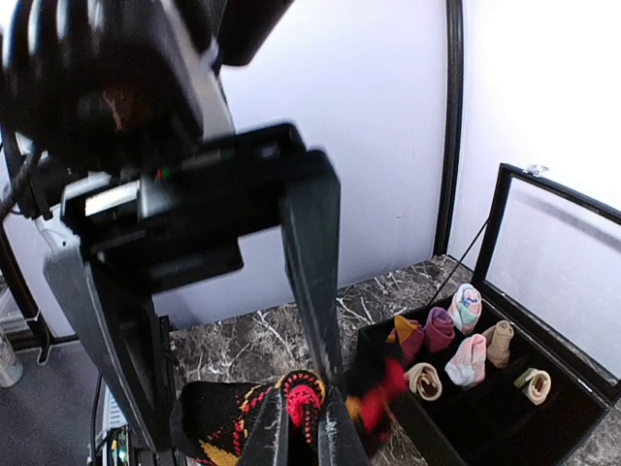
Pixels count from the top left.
depth at pixel (397,309) (cm)	66.1
depth at pixel (217,148) (cm)	12.2
depth at pixel (24,272) (cm)	49.8
depth at pixel (441,166) (cm)	80.8
depth at pixel (149,141) (cm)	7.6
depth at pixel (125,329) (cm)	11.2
camera range to pixel (561,320) (cm)	52.5
direct distance pixel (24,272)–pixel (217,148) (cm)	64.8
